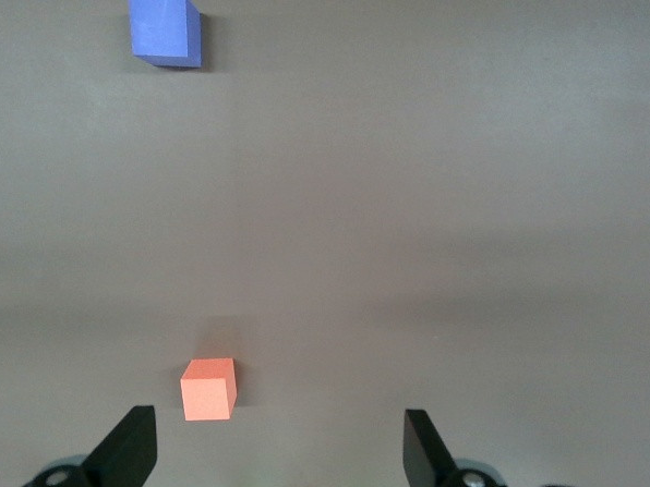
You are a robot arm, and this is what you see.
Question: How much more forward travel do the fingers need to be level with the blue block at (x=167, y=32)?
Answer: ~0.313 metres

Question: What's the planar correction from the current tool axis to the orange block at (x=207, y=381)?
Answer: Left by 0.123 metres, down by 0.143 metres

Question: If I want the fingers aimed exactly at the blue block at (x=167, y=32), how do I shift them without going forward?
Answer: Left by 0.139 metres, up by 0.270 metres

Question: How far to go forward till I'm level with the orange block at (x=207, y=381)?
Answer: ~0.381 metres

